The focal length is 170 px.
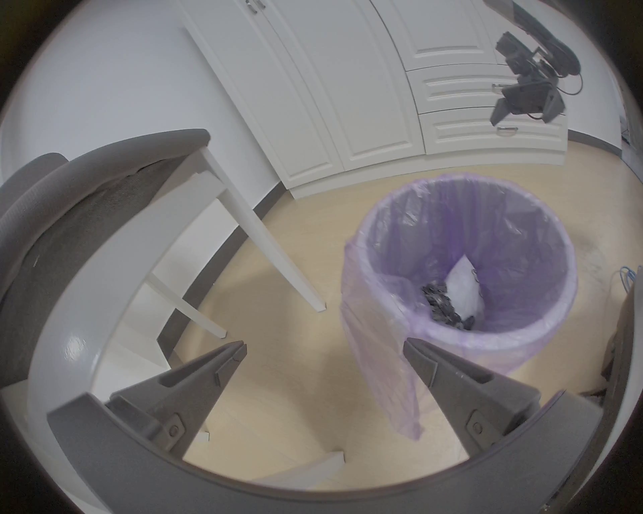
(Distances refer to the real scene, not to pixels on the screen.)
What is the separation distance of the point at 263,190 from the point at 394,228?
113.1 centimetres

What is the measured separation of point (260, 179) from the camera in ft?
3.645

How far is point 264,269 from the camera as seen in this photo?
685 millimetres

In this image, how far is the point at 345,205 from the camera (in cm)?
76.4

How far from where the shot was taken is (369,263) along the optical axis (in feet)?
0.545

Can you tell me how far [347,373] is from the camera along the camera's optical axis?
11.91 inches

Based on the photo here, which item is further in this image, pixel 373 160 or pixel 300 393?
pixel 373 160

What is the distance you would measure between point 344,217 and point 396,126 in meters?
0.462

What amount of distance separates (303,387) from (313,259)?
1.277 feet

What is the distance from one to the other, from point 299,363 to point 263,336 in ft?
0.492

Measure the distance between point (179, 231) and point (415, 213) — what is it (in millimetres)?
286

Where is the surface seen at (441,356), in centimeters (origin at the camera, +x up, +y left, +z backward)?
(-4.3, -5.2, -5.9)

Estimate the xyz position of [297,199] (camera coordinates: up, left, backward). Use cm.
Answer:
(36.6, 14.9, -107.8)

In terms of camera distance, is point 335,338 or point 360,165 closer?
point 335,338

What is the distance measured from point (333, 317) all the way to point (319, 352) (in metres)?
0.090

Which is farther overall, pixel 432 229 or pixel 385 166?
pixel 385 166

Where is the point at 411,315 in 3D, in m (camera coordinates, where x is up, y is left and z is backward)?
(-0.042, -0.066, -0.114)

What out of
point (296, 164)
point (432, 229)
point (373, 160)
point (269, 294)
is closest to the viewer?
point (432, 229)

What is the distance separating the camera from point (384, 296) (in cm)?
13.2

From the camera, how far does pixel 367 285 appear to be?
0.147m

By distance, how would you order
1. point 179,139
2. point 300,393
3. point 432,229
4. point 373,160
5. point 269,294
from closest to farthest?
point 179,139, point 432,229, point 300,393, point 269,294, point 373,160

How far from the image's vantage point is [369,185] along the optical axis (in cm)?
80.5

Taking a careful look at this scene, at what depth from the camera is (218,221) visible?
33.61 inches
